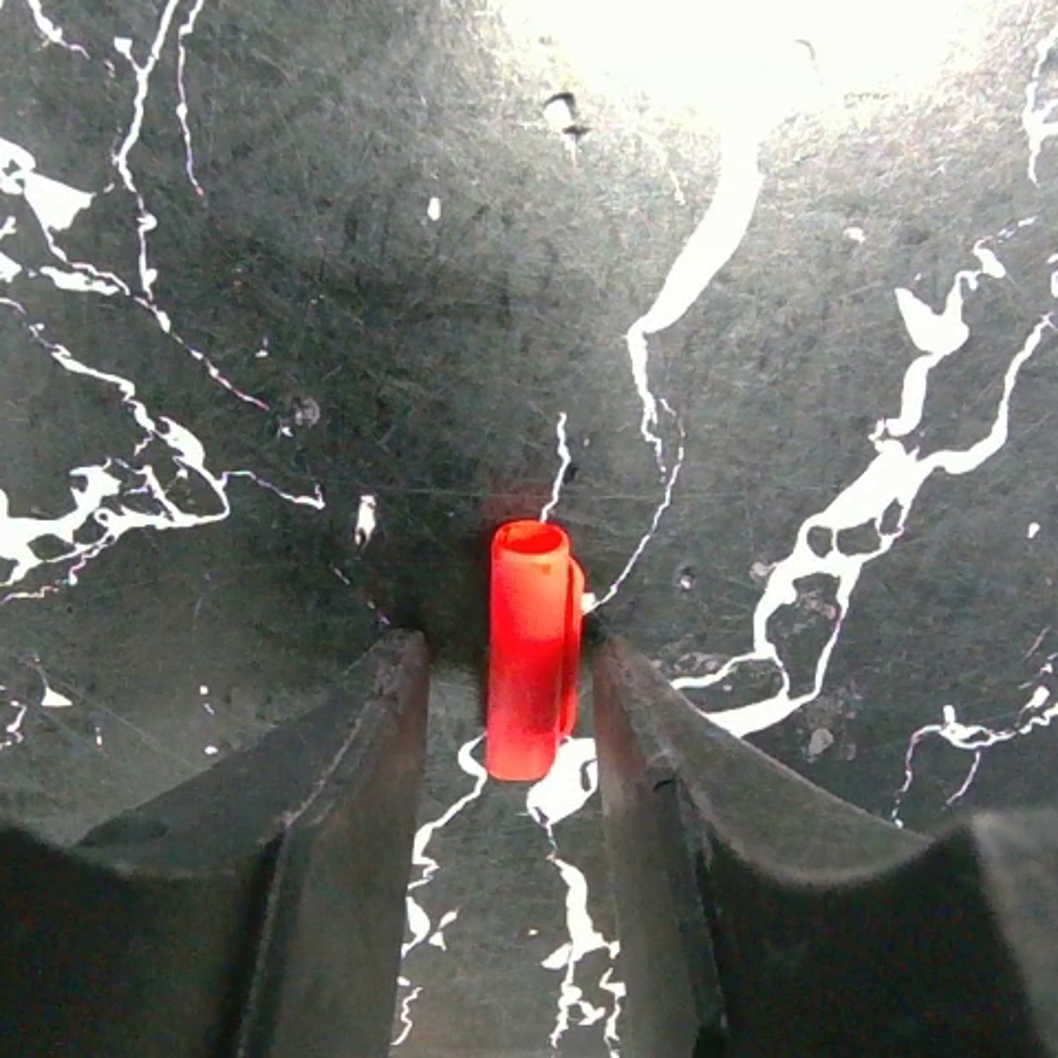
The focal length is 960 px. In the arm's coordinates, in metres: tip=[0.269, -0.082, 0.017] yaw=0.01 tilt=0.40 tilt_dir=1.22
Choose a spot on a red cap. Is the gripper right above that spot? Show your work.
Red cap: at (534, 649)
Spot straight below the gripper: (505, 651)
Offset right in the image: about 0.004 m
Offset up in the image: about 0.007 m
Image right, in the arm's axes = (cos(yaw), sin(yaw)) = (cos(0.01), sin(0.01)) = (1.000, 0.010)
Image up, in the arm's axes = (-sin(yaw), cos(yaw)) = (-0.010, 1.000)
Move = offset right * image right + offset up * image up = 0.004 * (1.000, 0.010) + 0.007 * (-0.010, 1.000) = (0.004, 0.007) m
Target = tip + move = (0.269, -0.082) + (0.004, 0.007) = (0.273, -0.075) m
Length of the move = sqrt(0.004^2 + 0.007^2) = 0.008 m
Lined up (within 0.02 m)? 0.008 < 0.02, so yes
